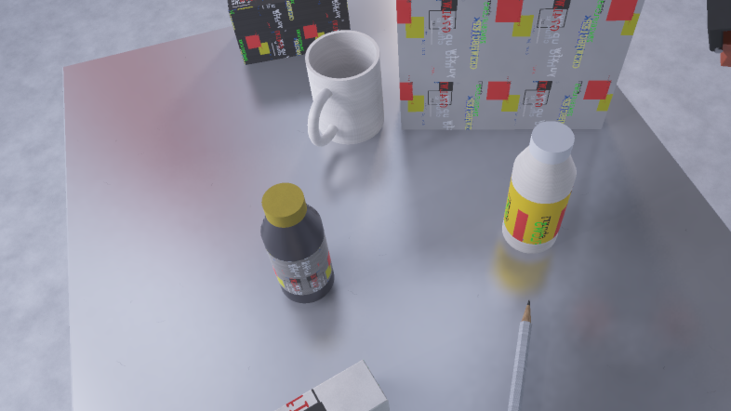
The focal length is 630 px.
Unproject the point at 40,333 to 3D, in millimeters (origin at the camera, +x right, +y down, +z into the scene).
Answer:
(-626, 246, 1228)

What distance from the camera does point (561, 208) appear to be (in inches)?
19.18

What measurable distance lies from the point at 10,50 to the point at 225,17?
58.4 centimetres

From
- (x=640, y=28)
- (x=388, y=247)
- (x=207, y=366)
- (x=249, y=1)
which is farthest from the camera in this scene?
(x=640, y=28)

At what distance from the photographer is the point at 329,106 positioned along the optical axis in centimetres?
58.3

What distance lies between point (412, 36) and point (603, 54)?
0.163 metres

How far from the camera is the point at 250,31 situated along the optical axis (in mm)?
665

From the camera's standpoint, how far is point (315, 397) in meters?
0.434

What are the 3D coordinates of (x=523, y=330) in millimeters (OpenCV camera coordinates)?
(122, 97, 484)

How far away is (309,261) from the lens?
0.474 metres

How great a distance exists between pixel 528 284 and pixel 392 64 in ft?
0.962

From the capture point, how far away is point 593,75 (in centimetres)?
55.3

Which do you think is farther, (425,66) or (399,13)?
(425,66)

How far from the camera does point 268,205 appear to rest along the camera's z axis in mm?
442

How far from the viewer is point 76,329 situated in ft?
1.721

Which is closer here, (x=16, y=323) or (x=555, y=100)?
(x=555, y=100)

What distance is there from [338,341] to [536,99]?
11.23 inches
